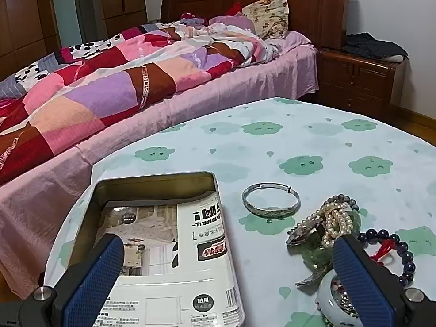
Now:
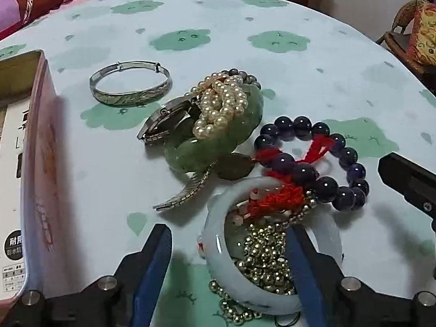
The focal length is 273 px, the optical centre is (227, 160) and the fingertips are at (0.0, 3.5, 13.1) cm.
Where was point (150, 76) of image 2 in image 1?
[284, 196]
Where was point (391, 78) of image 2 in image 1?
out of view
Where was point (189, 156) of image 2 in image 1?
[318, 256]
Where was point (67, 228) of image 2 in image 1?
[240, 294]
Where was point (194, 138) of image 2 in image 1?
[321, 246]
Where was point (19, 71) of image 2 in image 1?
[189, 182]
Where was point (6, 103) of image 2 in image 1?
[175, 202]
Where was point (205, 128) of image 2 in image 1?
[330, 242]
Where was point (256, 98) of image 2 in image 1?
[357, 220]
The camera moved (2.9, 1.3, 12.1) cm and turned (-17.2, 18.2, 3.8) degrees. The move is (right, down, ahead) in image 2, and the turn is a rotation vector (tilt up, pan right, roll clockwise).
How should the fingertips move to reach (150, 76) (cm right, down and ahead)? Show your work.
In image 1: (284, 196)
Lens distortion: too large to triangulate
Depth by eye ≈ 22.3 cm
Right of the camera ≈ -6.7 cm
Down from the camera ≈ -7.3 cm
Offset = (right, down, depth) - fingertips = (-6.7, -7.3, 22.3) - (0.0, 3.5, 13.1) = (-6.7, -10.8, 9.2) cm
Between the fingers? no
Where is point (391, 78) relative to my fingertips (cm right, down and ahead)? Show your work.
In image 1: out of view, so can't triangulate
Depth by eye ≈ 24.9 cm
Right of the camera ≈ 18.0 cm
Down from the camera ≈ -9.0 cm
Offset = (right, down, depth) - fingertips = (18.0, -9.0, 24.9) - (0.0, 3.5, 13.1) = (18.0, -12.5, 11.8) cm
Between the fingers? no
